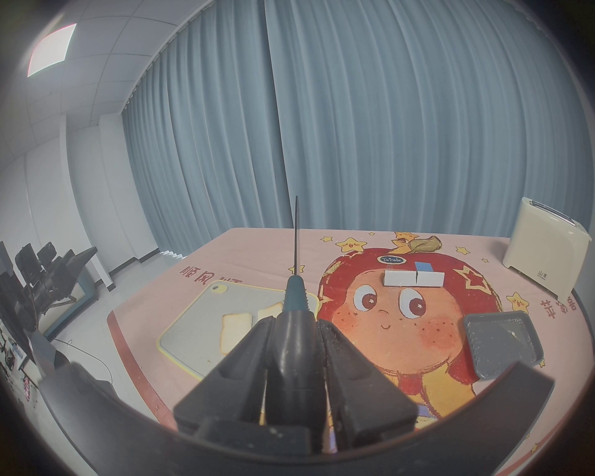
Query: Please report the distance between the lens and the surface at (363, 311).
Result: 23.6 centimeters
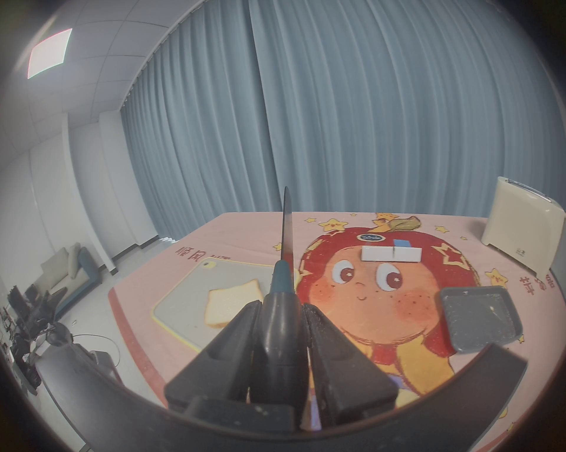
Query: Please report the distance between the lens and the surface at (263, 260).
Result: 33.1 centimeters
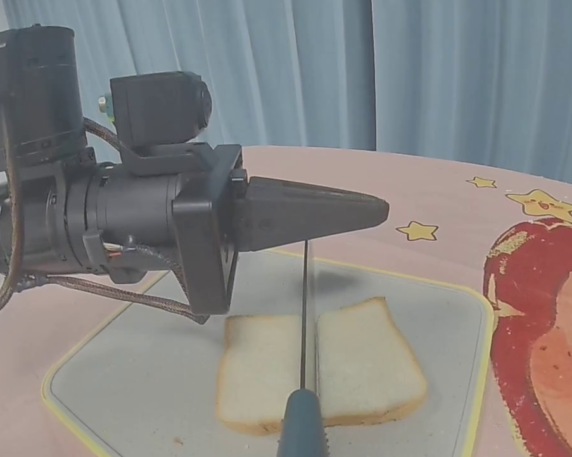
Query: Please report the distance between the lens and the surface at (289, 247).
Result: 28.0 centimeters
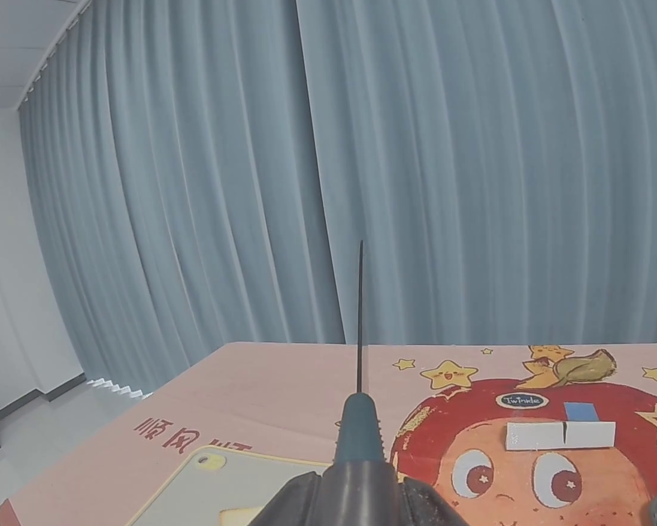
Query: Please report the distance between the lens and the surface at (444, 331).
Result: 101.6 centimeters
